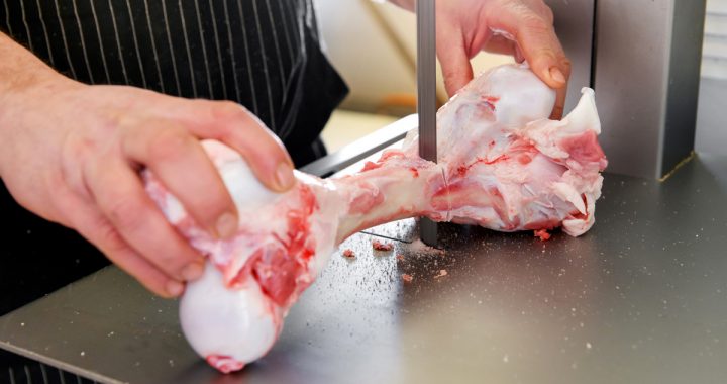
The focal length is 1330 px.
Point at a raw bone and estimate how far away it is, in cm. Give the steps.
Location: (395, 187)
Opposite edges: (181, 300), (597, 118)
Size in the image = sqrt((597 - 181)**2 + (300 - 118)**2) = 454 px
Physical size ~ 36.0 cm
Distance from the camera = focal length * physical size / size in the image = 1330 * 36.0 / 454 = 105.5 cm
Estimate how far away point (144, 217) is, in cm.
81.4
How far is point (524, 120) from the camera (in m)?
1.121
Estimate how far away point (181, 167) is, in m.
0.803
